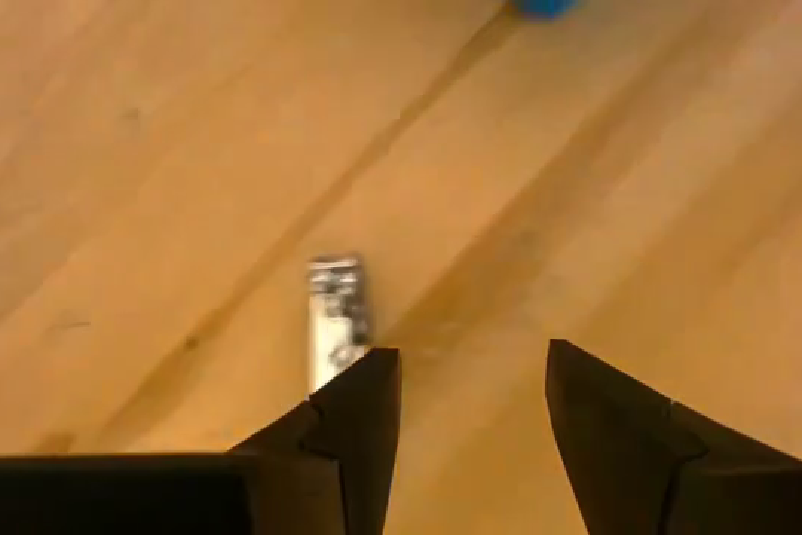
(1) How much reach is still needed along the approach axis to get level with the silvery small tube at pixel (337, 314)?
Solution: Approx. 0.054 metres.
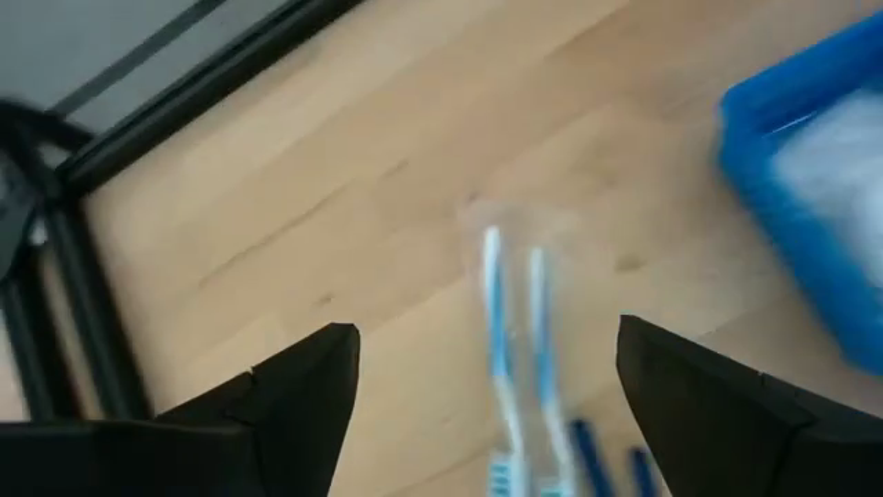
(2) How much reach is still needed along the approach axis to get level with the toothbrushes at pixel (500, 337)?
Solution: Approx. 0.130 metres.
